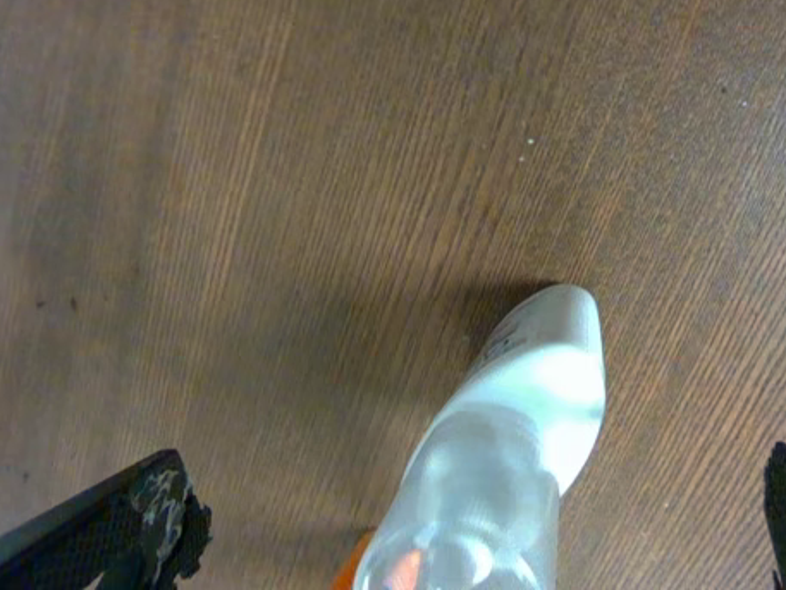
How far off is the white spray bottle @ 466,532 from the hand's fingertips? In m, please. 0.010
